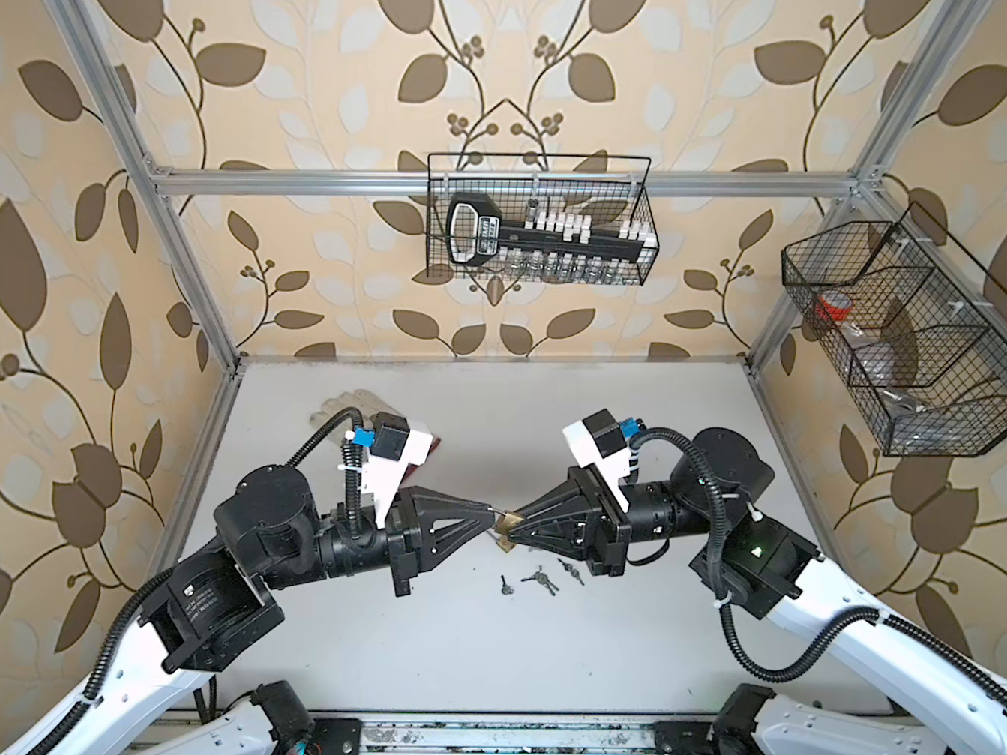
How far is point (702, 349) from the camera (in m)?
1.249
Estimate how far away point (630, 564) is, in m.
0.584
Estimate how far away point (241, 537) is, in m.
0.393
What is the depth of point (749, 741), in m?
0.638
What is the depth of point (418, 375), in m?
1.230
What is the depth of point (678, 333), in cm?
121.0
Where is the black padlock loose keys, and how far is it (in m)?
(542, 578), 0.908 m
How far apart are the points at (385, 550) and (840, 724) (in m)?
0.505
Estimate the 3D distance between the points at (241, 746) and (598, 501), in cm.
46.8
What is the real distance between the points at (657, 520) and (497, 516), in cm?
15.1
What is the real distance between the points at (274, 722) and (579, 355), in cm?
93.2
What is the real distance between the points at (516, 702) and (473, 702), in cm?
6.2
